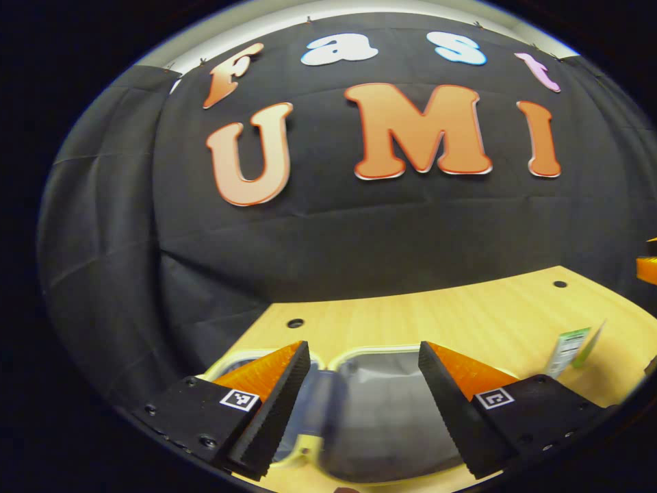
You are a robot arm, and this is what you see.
[request] Distance from camera: which is greater, point 428,334 or point 237,207?
[reply] point 237,207
[request] Point 441,160 or point 289,285: which one is nearer the camera?
[reply] point 441,160
[request] Would you say point 298,380 or point 526,280 is farther from the camera?
[reply] point 526,280
[request] So how far away from us is point 204,336 in this picture, in m?
[reply] about 0.736 m
[request] I'm wondering how far point 237,207 is from point 526,280. I need it in m.
[reply] about 0.992 m
[request] How far apart are point 428,334 and point 441,160 in real space, point to point, in m?
[reply] about 0.491 m
[request] Q: distance between point 298,380 and point 289,285, in m?
[reply] about 0.634 m
